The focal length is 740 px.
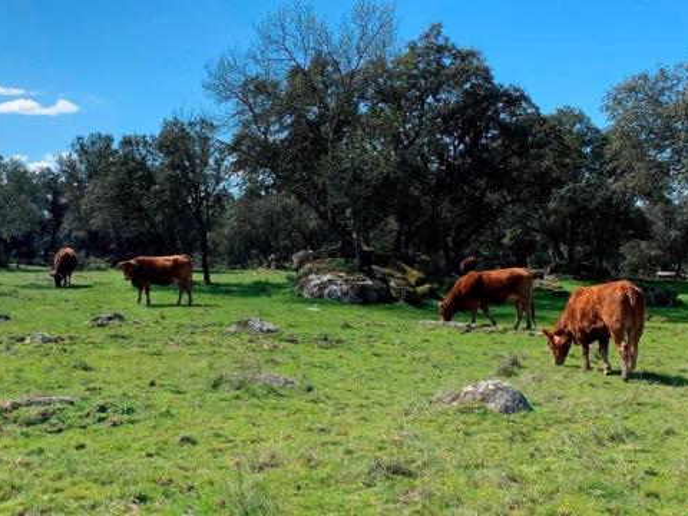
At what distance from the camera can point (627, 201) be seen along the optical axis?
4833 cm

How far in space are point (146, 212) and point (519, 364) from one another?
113ft

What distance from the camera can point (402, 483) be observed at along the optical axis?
7609 millimetres

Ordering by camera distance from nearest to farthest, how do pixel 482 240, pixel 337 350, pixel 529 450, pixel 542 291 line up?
1. pixel 529 450
2. pixel 337 350
3. pixel 542 291
4. pixel 482 240

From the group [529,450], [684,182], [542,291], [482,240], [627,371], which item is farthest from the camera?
[482,240]

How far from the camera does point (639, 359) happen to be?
17447mm

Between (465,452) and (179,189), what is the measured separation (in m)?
33.0

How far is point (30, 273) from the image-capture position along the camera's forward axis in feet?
178

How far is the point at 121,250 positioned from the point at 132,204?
34589mm

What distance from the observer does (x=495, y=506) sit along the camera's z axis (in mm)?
6919

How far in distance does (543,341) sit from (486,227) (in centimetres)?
3064

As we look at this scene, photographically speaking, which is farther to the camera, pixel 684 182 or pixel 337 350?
pixel 684 182

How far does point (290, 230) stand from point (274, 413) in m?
56.0

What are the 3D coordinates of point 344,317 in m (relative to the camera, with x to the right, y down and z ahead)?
(0.02, 2.04, 25.47)

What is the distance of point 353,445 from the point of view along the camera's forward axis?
909 centimetres

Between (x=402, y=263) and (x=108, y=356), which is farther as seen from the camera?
(x=402, y=263)

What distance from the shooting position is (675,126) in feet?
112

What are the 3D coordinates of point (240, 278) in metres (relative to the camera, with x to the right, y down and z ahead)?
(-6.74, 1.35, 48.18)

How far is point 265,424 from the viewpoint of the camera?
10174 mm

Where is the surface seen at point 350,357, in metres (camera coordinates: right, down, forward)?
(0.14, 2.24, 16.75)

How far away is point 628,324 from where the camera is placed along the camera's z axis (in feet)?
47.1

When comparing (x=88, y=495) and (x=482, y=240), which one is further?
(x=482, y=240)

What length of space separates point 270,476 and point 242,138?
100 feet
